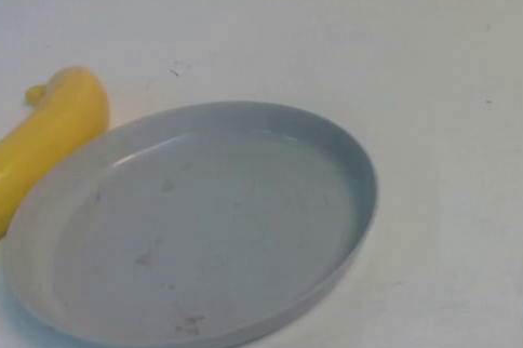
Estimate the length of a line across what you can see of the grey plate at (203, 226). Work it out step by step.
Physical span: about 18.6 cm
Edges: (11, 286), (375, 175)
Apparent span = sqrt((375 - 11)^2 + (286 - 175)^2) = 381 px
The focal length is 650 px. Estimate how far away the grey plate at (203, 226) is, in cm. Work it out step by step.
Distance = focal length * physical span / apparent span = 650 * 18.6 / 381 = 31.7 cm
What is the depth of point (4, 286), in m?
0.327
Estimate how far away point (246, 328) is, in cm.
27.5
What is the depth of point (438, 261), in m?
0.312
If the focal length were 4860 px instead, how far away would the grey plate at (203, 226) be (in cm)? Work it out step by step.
Distance = focal length * physical span / apparent span = 4860 * 18.6 / 381 = 237.3 cm
